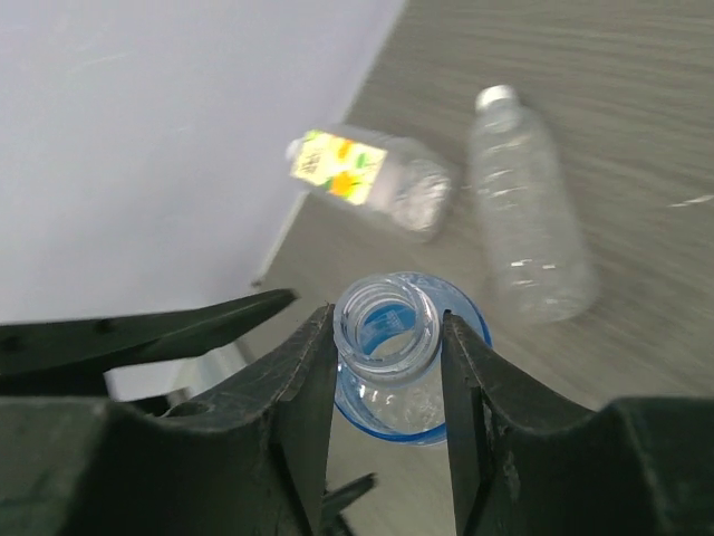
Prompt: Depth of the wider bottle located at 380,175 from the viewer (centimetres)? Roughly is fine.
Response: roughly 41 cm

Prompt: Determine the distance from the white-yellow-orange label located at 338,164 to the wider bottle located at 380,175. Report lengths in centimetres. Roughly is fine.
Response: roughly 6 cm

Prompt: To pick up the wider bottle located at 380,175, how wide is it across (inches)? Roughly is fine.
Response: roughly 3 in

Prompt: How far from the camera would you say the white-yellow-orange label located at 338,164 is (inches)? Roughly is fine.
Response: roughly 18 in

